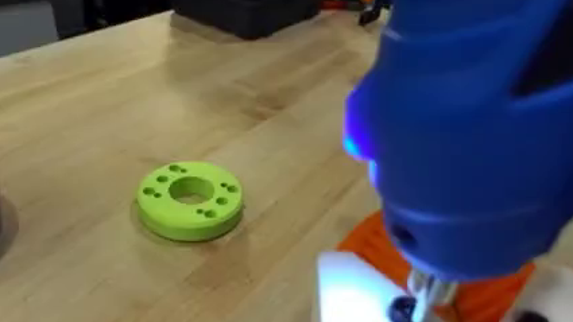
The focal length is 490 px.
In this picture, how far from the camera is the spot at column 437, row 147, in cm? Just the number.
10.9
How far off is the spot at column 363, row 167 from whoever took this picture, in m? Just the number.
0.521
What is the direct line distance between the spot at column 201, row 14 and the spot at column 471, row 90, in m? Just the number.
0.747
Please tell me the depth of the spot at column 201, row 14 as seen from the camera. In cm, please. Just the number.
79.7
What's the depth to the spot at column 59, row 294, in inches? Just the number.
13.2
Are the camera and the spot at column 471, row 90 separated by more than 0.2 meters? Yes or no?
no
